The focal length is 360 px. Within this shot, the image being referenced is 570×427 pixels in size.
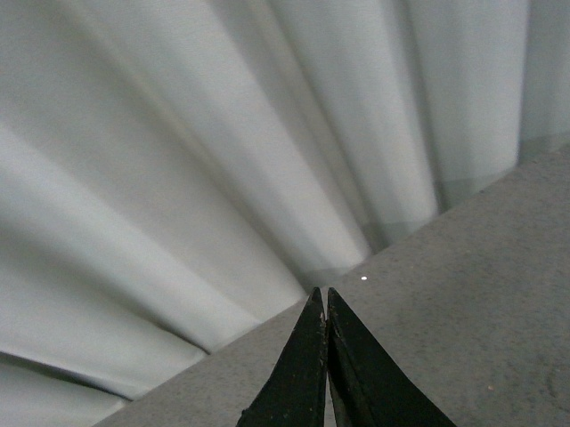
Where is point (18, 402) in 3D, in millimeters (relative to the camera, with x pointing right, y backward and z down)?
(-314, -413, 218)

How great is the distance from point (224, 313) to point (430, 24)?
0.411 metres

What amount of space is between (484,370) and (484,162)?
10.93 inches

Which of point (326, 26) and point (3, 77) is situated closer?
point (3, 77)

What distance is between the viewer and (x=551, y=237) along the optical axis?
0.404 meters

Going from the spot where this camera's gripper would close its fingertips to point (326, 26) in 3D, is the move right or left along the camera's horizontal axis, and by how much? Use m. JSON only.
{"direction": "right", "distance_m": 0.027}

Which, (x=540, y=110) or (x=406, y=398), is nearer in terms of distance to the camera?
(x=406, y=398)

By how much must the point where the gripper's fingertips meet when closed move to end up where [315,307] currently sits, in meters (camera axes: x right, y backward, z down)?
(0.000, 0.013, 0.000)

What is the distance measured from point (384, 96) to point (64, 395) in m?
0.532

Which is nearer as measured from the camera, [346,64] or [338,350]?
[338,350]

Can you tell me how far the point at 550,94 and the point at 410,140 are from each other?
234 millimetres

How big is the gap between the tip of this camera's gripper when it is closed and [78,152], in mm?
236

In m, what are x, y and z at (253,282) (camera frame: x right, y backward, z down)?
(-0.040, -0.436, 0.080)

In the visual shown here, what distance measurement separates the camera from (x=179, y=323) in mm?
477

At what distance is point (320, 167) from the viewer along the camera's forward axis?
370mm

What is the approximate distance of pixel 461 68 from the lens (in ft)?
1.268

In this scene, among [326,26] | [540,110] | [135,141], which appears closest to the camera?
[135,141]

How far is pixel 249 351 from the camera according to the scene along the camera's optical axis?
483 mm

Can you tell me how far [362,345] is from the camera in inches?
2.92

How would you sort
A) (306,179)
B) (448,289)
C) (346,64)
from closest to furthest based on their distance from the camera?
(346,64) → (306,179) → (448,289)

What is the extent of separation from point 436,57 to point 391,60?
100 mm

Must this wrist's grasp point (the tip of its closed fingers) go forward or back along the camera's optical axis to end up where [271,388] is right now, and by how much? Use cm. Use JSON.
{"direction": "back", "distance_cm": 3.7}

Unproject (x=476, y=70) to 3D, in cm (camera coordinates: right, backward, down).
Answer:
(20.8, -38.4, -16.1)

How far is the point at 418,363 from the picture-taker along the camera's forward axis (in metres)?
0.388

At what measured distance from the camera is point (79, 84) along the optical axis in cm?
25.0

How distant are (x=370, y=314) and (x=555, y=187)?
27.8 cm

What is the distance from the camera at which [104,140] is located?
0.268m
